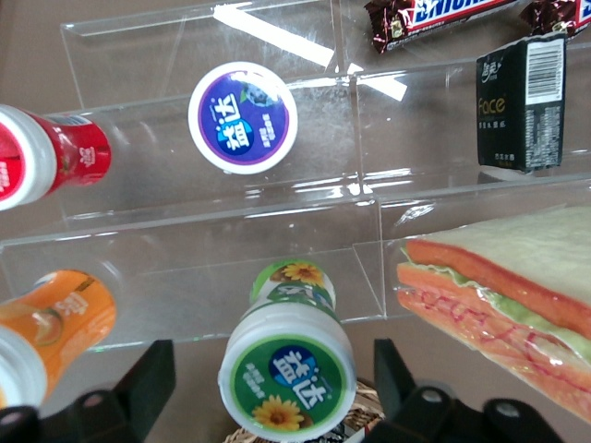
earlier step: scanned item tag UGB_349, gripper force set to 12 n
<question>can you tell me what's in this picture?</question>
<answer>a gripper is over a clear divided tray and a brown surface with several small round-lidded containers, a dark box, a sandwich and some wrapped candy bars.</answer>
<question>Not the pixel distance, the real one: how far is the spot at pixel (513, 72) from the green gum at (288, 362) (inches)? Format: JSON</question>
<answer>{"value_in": 8.0}</answer>
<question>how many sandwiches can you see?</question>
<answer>there is one sandwich.</answer>
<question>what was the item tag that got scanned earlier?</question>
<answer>UGB_349</answer>
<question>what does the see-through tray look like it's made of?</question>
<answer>clear plastic</answer>
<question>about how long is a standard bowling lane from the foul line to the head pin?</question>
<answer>it's about 18.3 meters, or 60 feet.</answer>
